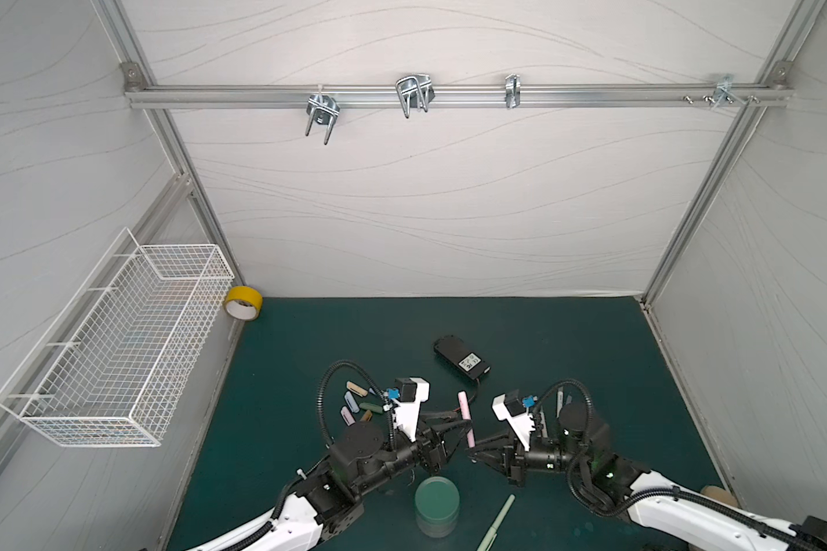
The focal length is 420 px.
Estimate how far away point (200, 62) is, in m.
0.80
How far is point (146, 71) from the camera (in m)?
0.79
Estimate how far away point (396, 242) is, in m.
1.12
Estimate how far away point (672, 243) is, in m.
1.12
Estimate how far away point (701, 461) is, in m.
0.95
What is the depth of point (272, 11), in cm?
74.3
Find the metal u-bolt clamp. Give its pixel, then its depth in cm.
(322, 107), 81.0 cm
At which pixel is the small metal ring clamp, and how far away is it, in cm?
(512, 97), 79.6 cm
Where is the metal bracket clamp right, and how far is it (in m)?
(724, 90), 0.783 m
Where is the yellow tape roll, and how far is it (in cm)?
(241, 301), 118.0 cm
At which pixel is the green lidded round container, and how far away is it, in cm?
(437, 497), 76.9 cm
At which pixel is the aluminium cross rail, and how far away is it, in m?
(131, 89), 0.780 m
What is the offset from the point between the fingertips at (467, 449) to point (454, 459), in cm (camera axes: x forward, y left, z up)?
-7.1, 2.5, 0.3
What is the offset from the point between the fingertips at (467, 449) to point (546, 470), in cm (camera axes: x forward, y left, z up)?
-5.8, -12.2, -1.8
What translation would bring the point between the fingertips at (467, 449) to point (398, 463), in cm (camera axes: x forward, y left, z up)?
-10.0, 11.1, 0.6
